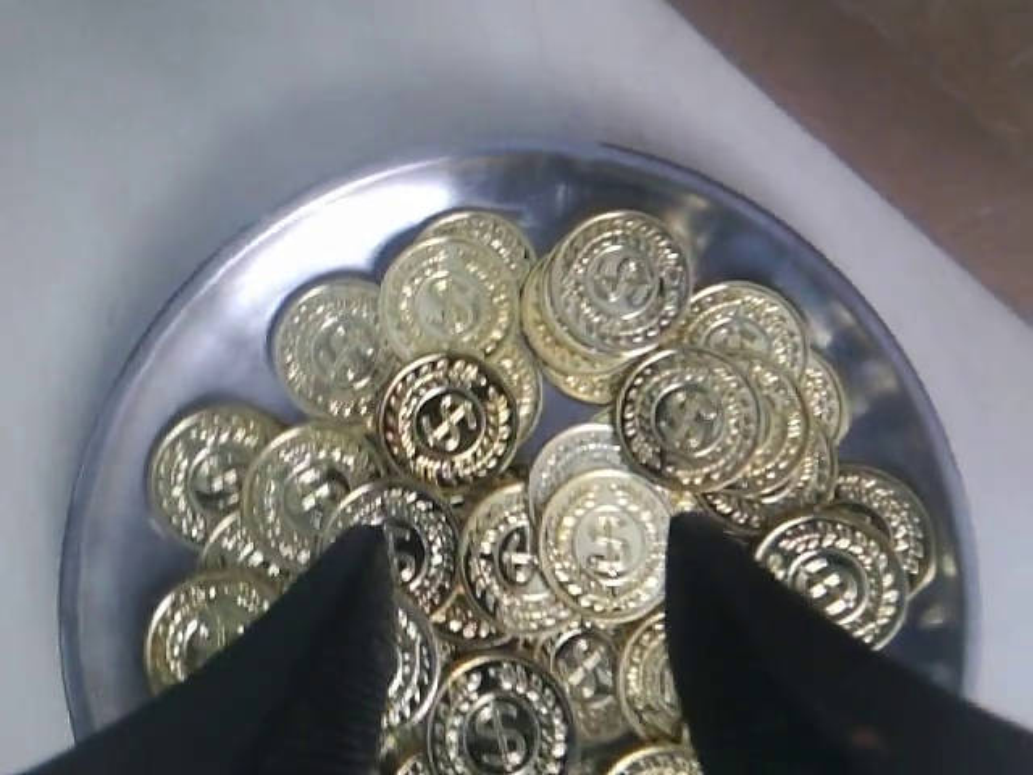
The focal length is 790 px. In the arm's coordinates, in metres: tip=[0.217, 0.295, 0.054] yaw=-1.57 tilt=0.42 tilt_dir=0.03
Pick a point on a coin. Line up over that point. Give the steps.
Coin: at (202, 456)
Spot straight below the gripper: (517, 515)
Offset right in the picture ~ -0.076 m
Offset up in the picture ~ 0.013 m
Picture right, in the arm's axes = (cos(yaw), sin(yaw)) = (cos(-1.57), sin(-1.57)) = (0.001, -1.000)
Picture up, in the arm's axes = (-sin(yaw), cos(yaw)) = (1.000, 0.001)
Move = offset right * picture right + offset up * picture up = -0.076 * (0.001, -1.000) + 0.013 * (1.000, 0.001) = (0.013, 0.076) m
Target = tip + move = (0.217, 0.295) + (0.013, 0.076) = (0.230, 0.371) m
Length of the move = sqrt(0.013**2 + 0.076**2) = 0.077 m
Lined up already (within 0.02 m)? 0.077 >= 0.02, so no
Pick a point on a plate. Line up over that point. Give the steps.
Plate: at (202, 354)
Spot straight below the gripper: (517, 515)
Offset right in the picture ~ -0.077 m
Offset up in the picture ~ 0.037 m
Picture right, in the arm's axes = (cos(yaw), sin(yaw)) = (cos(-1.57), sin(-1.57)) = (0.001, -1.000)
Picture up, in the arm's axes = (-sin(yaw), cos(yaw)) = (1.000, 0.001)
Move = offset right * picture right + offset up * picture up = -0.077 * (0.001, -1.000) + 0.037 * (1.000, 0.001) = (0.037, 0.077) m
Target = tip + move = (0.217, 0.295) + (0.037, 0.077) = (0.254, 0.372) m
Length of the move = sqrt(0.037**2 + 0.077**2) = 0.085 m
Lined up already (within 0.02 m)? 0.085 >= 0.02, so no
